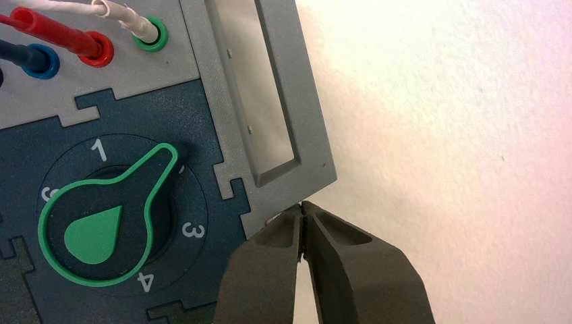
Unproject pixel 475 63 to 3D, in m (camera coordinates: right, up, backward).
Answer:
(0.150, 0.076, -0.223)

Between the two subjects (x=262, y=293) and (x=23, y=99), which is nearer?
(x=262, y=293)

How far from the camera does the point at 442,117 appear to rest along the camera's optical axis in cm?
22.5

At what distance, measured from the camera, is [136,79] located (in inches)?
5.06

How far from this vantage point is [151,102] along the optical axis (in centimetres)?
13.0

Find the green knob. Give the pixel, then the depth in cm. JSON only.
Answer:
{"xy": [107, 233], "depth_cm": 12.5}

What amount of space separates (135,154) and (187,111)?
31mm

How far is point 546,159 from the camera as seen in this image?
23.3 centimetres

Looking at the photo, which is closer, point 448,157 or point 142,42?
point 142,42

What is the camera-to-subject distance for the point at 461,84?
0.733 feet

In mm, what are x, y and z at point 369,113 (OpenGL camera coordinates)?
(66, 36, -221)

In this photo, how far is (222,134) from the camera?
0.436 feet

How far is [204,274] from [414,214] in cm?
17.1

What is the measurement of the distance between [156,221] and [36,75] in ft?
0.269

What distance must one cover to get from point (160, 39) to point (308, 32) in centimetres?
12.2

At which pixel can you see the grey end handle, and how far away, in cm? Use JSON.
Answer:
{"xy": [291, 100], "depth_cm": 13.4}

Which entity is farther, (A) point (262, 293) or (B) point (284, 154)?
(B) point (284, 154)

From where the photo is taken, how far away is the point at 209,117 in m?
0.132

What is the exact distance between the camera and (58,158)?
0.129 metres
